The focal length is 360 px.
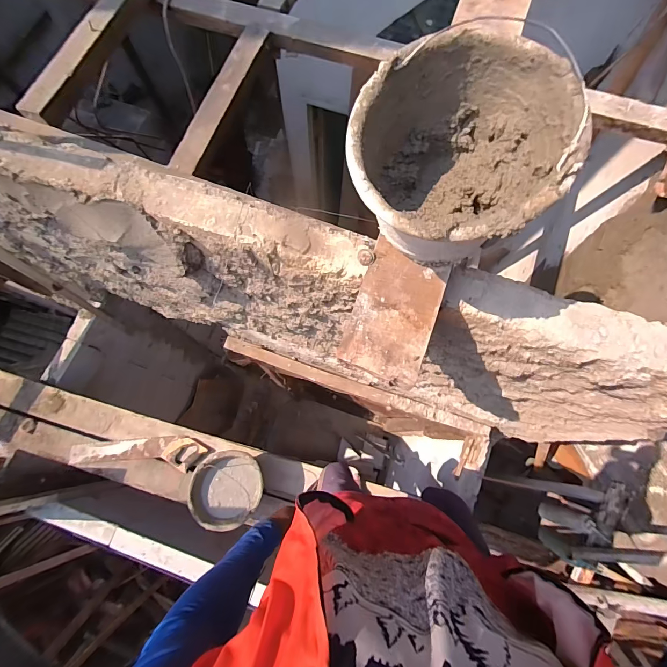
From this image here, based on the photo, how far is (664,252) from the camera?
29.56 inches

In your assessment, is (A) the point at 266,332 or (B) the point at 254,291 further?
(A) the point at 266,332

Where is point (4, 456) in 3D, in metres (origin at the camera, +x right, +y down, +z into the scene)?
(-1.248, 0.466, 1.367)

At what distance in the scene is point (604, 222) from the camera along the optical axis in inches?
39.74

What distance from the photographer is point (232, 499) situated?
124.3 centimetres

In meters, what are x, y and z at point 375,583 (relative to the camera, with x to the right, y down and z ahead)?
(0.037, 0.221, 0.318)

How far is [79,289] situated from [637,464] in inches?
102.14

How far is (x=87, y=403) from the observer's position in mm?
1407

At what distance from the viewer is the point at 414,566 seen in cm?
36.9

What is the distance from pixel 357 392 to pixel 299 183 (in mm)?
1832

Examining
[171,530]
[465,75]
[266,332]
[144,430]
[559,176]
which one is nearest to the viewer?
[559,176]

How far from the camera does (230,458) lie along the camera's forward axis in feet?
4.068

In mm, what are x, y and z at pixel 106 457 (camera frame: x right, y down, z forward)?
(-845, 463, 1342)

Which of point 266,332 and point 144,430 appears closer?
point 266,332

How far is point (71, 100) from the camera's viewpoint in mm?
767

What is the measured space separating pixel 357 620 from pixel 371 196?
13.93 inches

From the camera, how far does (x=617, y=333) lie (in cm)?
54.1

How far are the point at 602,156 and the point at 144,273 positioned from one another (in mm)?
1429

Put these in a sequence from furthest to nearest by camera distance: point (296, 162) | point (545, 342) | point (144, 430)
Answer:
point (296, 162) > point (144, 430) > point (545, 342)

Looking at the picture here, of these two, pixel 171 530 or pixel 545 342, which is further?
pixel 171 530

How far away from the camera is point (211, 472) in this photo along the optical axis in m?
1.217

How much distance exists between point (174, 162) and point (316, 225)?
36.7 cm

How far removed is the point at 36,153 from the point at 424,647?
0.899m
